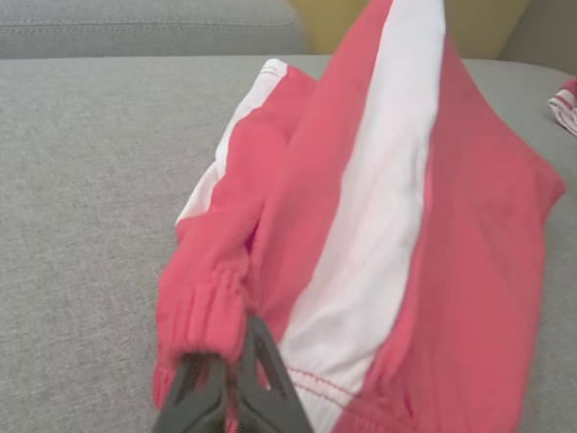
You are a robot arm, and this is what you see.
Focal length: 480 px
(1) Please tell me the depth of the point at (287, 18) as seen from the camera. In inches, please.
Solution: Approx. 26.1 in
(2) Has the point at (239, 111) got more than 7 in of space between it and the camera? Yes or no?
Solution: Yes
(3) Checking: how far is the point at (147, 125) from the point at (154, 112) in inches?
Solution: Approx. 0.7 in
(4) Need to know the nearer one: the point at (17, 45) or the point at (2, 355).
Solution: The point at (2, 355)
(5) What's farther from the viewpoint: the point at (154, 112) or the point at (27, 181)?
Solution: The point at (154, 112)
